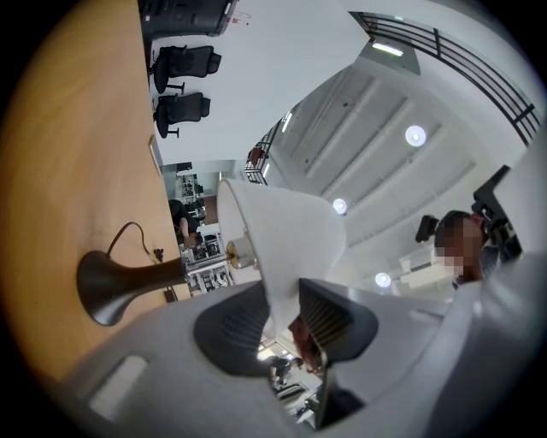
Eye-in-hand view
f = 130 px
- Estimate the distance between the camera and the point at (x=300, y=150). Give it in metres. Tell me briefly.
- 5.3 meters.
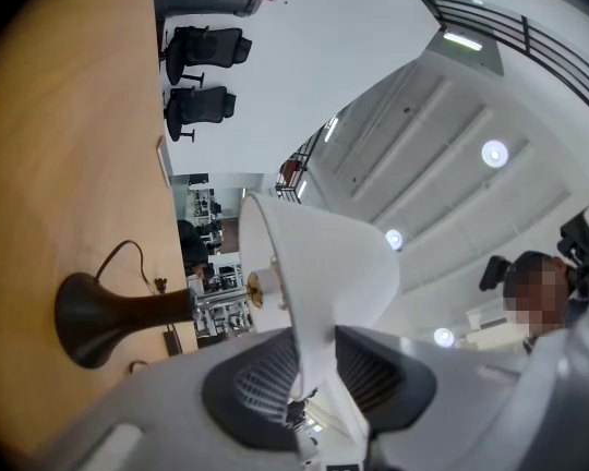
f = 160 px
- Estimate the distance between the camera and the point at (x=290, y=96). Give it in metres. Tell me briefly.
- 2.0 meters.
